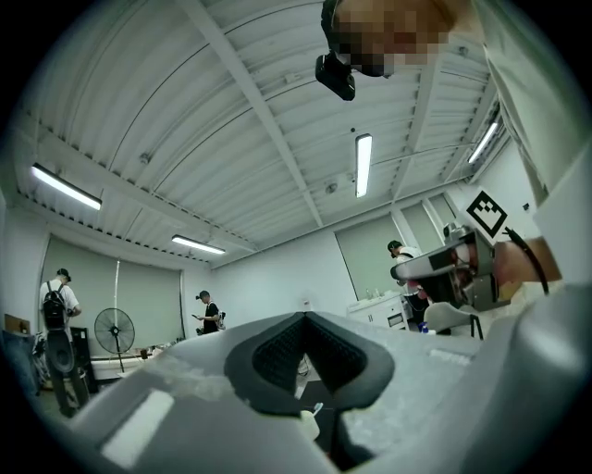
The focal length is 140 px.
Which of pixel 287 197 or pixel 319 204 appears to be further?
pixel 319 204

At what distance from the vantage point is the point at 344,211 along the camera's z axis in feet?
9.922

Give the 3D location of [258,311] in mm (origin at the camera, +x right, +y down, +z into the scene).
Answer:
(-984, 1831, 3195)

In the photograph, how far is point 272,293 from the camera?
323.1 cm

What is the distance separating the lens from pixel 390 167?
2.031 metres

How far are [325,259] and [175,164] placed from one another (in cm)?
307.4

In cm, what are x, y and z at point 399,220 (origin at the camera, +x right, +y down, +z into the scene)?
(232.3, -40.7, 278.5)

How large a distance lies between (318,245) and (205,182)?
8.314 feet

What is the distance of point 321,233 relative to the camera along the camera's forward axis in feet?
10.786

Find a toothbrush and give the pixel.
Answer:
(318, 407)

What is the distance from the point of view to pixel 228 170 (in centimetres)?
151.7

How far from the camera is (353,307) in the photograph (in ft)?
7.354

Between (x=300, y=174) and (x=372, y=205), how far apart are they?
6.608 ft

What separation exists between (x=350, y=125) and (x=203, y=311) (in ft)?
16.411

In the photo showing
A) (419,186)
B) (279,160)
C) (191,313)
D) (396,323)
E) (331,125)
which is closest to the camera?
(331,125)

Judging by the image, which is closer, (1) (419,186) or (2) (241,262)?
(1) (419,186)

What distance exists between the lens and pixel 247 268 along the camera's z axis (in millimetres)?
3650

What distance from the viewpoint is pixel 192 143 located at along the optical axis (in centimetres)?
105.8
